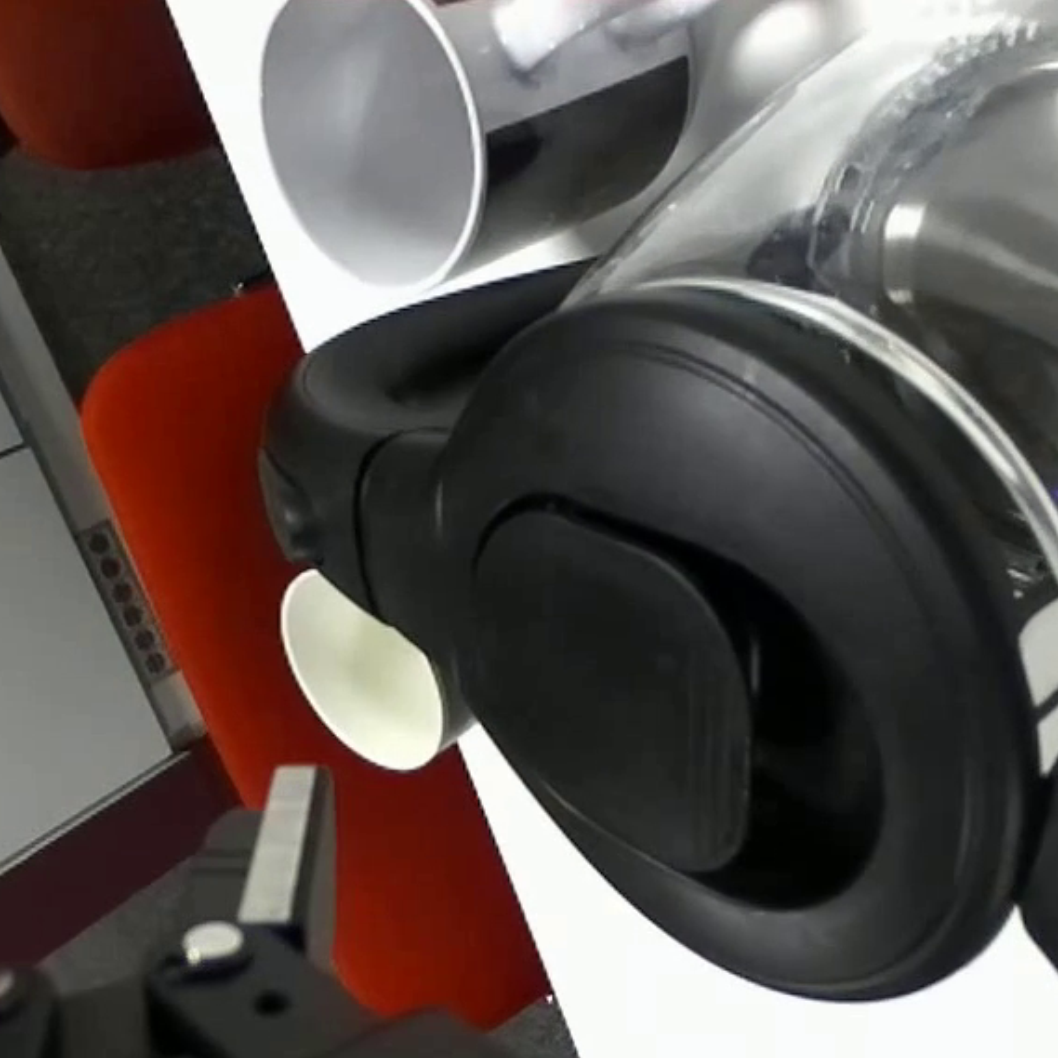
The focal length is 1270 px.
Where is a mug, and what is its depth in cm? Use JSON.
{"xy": [476, 116], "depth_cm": 32.3}
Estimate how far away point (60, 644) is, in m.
2.149
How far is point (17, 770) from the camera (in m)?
2.092
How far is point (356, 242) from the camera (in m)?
0.386
